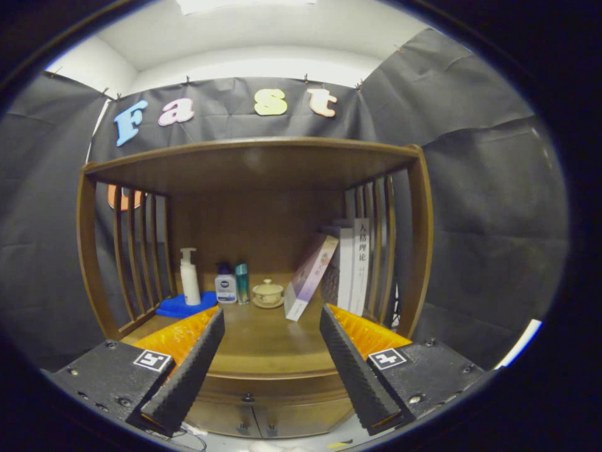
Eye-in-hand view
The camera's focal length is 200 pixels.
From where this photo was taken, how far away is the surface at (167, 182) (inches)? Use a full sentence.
The distance between the lens and the surface at (167, 182) is 13.8 in.

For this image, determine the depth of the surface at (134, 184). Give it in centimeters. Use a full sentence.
The distance between the lens and the surface at (134, 184) is 31.4 cm.

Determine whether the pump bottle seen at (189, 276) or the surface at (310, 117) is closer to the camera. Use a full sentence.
Of the pump bottle seen at (189, 276) and the surface at (310, 117), nearest the camera position is the pump bottle seen at (189, 276).

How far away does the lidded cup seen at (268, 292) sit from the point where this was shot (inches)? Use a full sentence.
The lidded cup seen at (268, 292) has a depth from the camera of 19.3 in.

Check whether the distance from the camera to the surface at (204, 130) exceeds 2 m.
nope

